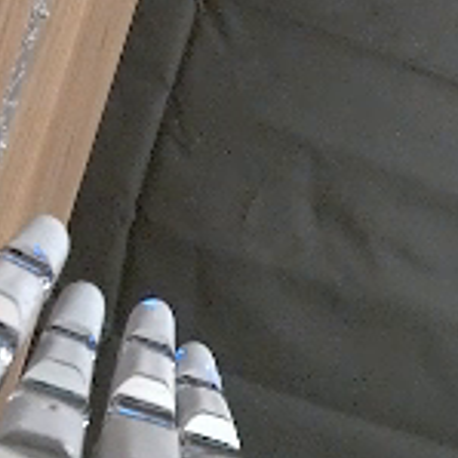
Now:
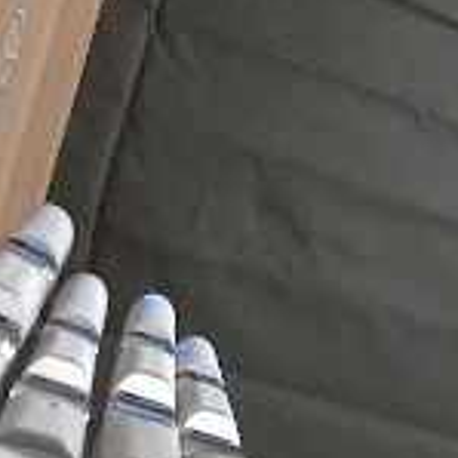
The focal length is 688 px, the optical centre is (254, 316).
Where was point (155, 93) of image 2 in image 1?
[201, 76]
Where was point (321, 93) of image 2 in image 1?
[386, 79]
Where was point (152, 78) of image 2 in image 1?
[199, 59]
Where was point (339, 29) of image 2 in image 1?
[408, 6]
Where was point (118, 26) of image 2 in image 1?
[163, 0]
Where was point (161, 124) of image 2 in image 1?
[207, 110]
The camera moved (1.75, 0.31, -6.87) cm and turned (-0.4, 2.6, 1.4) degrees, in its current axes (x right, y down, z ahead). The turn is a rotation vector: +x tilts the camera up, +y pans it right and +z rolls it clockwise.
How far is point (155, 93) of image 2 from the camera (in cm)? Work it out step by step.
In image 1: (201, 76)
Lens distortion: small, but non-square pixels can throw off triangulation
Depth ~ 65.6 cm
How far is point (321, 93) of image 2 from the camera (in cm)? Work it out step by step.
In image 1: (386, 79)
Lens distortion: small, but non-square pixels can throw off triangulation
Depth ~ 67.8 cm
